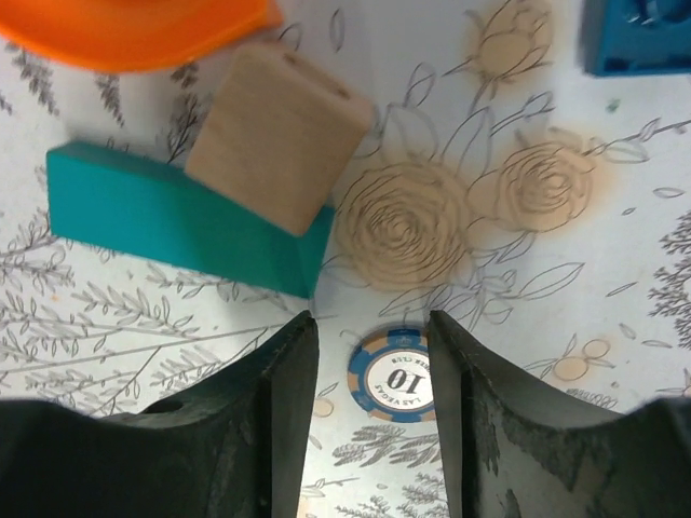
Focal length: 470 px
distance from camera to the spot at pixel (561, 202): 12.8cm
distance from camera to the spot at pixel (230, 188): 10.4cm
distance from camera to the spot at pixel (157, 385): 17.5cm
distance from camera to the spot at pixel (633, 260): 13.4cm
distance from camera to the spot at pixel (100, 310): 16.1cm
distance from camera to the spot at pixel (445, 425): 10.8cm
